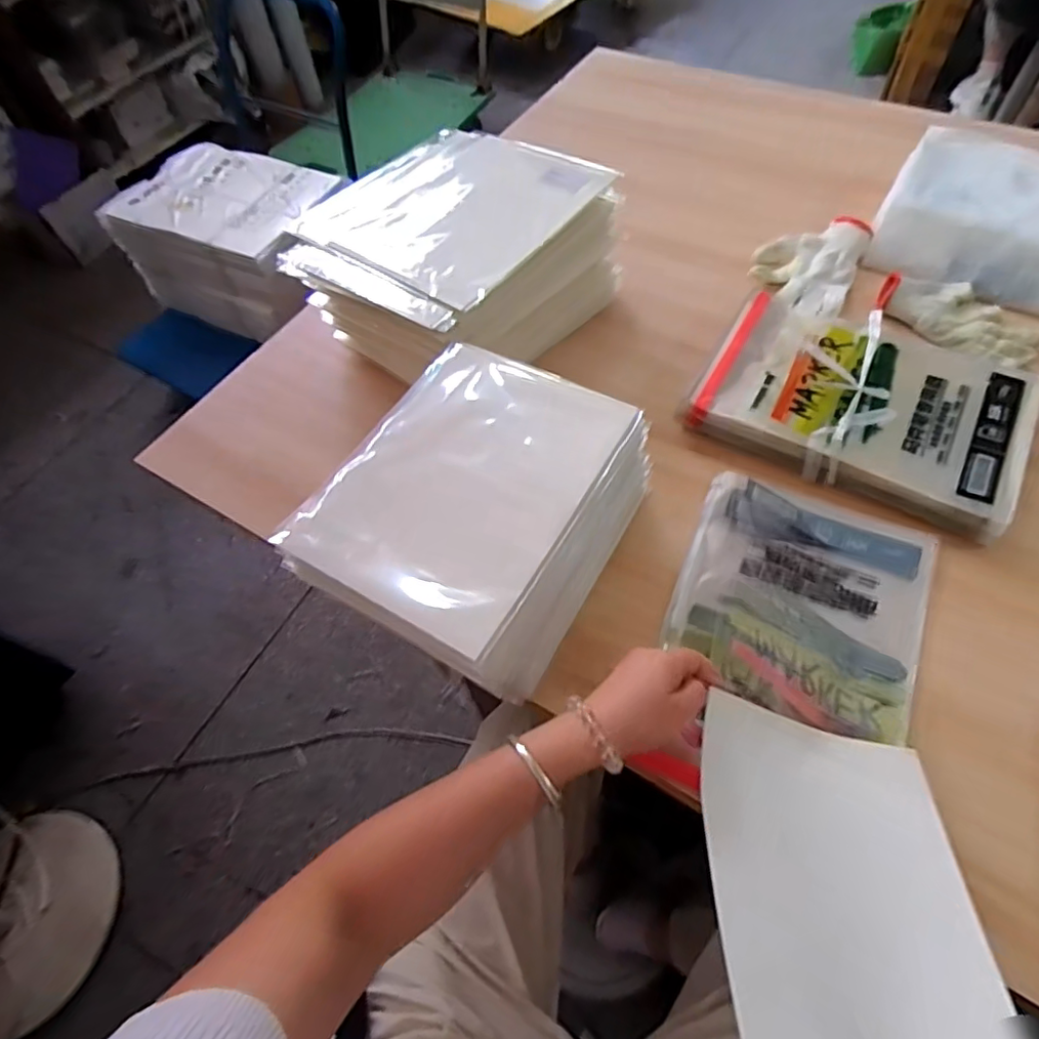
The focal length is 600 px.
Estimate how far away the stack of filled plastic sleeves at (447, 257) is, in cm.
76.7
